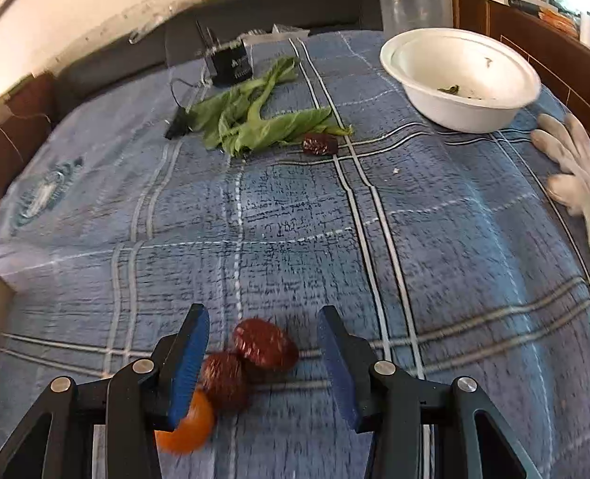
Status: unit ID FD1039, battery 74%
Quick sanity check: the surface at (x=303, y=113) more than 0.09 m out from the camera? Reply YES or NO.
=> YES
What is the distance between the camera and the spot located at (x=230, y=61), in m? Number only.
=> 0.316
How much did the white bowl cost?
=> Can't tell from the photo
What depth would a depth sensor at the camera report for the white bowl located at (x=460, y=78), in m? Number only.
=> 0.227
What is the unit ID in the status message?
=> FD1039
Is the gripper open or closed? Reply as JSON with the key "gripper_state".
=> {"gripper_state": "open"}
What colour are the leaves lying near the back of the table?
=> Green
